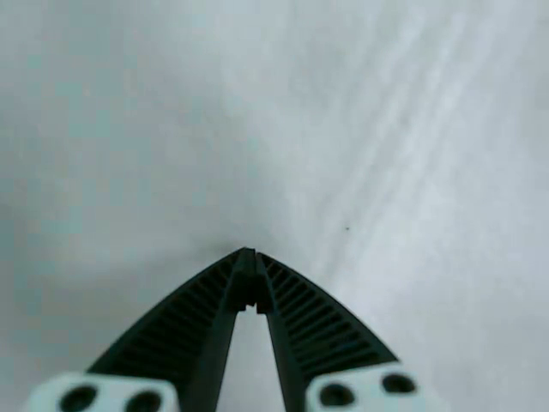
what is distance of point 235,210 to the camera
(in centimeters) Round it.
Somewhere near 13 centimeters.

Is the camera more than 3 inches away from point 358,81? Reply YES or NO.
YES

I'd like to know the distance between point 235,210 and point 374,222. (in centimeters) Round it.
Straight line: 4 centimeters.

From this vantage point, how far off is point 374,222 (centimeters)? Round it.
It's roughly 12 centimeters from the lens.

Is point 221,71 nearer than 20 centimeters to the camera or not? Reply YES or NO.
YES

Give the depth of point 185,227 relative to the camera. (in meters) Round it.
Estimated at 0.13 meters.

